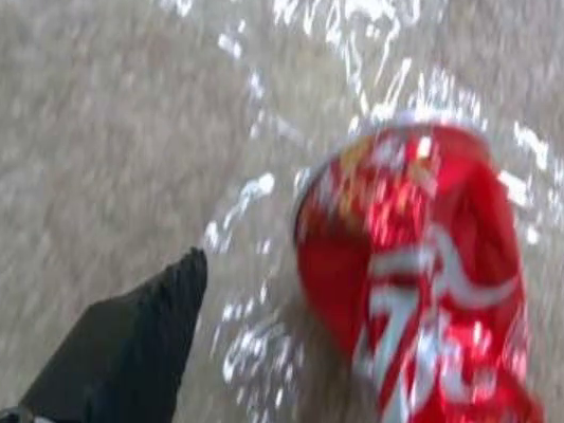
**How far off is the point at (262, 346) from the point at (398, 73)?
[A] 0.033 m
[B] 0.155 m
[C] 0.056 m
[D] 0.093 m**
D

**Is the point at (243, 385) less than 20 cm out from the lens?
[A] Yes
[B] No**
A

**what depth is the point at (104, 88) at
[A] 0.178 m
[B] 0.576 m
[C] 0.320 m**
A

